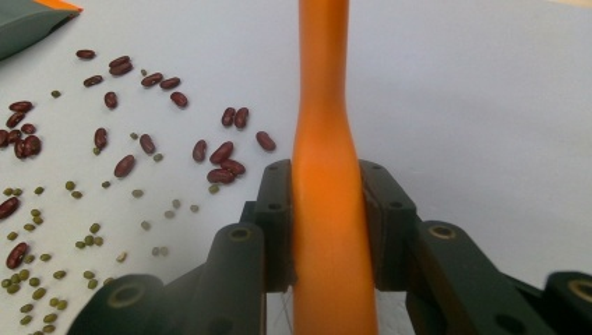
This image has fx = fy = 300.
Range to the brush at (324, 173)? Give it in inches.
About 3.4 in
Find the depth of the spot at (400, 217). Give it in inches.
About 2.9 in
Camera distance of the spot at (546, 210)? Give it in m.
About 0.155 m
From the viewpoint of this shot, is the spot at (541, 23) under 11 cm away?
No
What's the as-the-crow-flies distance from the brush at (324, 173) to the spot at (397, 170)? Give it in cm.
About 10.2 cm
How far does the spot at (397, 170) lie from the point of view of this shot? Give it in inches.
About 6.9 in
